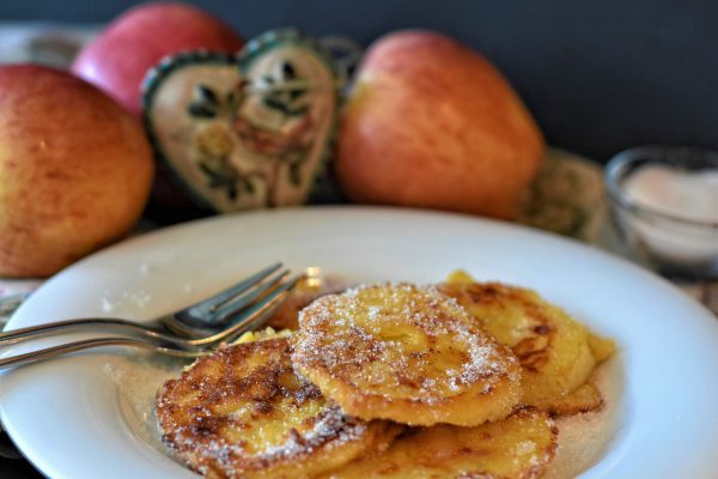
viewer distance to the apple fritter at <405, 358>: 334 mm
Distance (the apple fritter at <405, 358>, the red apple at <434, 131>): 156 mm
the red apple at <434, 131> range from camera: 471 mm
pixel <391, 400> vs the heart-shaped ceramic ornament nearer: Pixel <391, 400>
